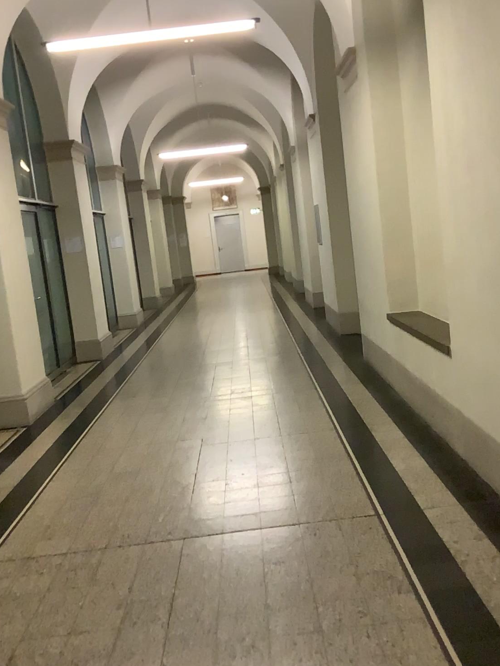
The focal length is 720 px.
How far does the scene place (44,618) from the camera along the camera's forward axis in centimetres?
310

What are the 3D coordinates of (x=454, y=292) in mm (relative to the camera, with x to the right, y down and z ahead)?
(1181, -233, 4133)

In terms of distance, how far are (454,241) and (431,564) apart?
1750 mm

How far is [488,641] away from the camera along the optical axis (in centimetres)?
256

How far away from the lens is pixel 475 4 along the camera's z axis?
128 inches

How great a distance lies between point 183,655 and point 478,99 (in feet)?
8.93

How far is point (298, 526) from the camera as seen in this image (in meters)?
3.75

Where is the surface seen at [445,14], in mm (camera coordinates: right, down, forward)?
(1025, -1677, 3722)

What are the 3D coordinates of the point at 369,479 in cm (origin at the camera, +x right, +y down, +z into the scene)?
(71, 86, 428)

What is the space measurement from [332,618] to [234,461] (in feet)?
6.79

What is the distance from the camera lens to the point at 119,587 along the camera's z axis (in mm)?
3302

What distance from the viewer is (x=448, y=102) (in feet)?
12.5

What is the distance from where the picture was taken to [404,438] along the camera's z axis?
4.85 meters

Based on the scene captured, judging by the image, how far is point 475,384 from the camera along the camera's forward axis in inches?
156

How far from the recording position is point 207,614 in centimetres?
298

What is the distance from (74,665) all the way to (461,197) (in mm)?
2847
